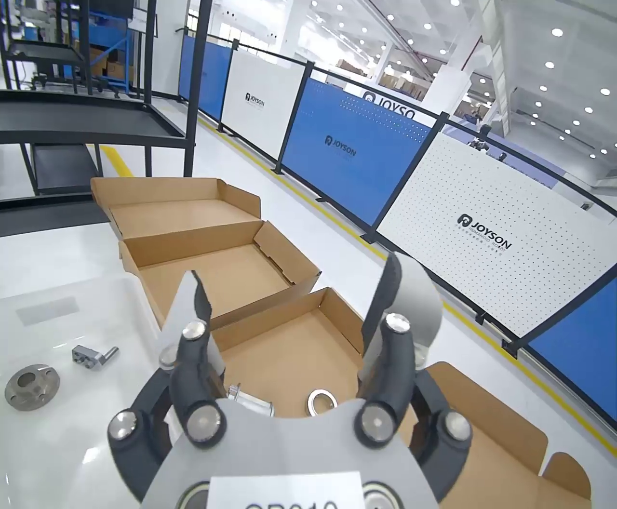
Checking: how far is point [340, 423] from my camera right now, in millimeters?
Around 60 millimeters.
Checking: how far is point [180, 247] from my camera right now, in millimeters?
Around 477 millimeters.
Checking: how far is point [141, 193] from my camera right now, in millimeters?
Around 566 millimeters.
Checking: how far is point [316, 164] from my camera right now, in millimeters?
Around 2254 millimeters.
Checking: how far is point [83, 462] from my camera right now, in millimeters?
Around 219 millimeters.
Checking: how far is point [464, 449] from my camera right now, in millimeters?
Around 62 millimeters.
